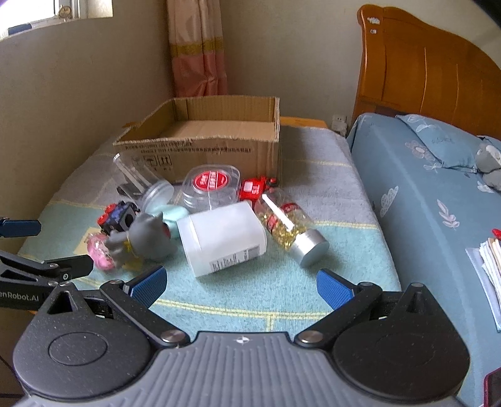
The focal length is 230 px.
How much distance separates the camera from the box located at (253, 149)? 30.2 centimeters
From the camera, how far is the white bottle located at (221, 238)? 22.7 centimeters
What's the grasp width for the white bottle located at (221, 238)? 8.2 centimeters
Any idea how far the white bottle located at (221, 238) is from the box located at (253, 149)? 13.8 centimeters
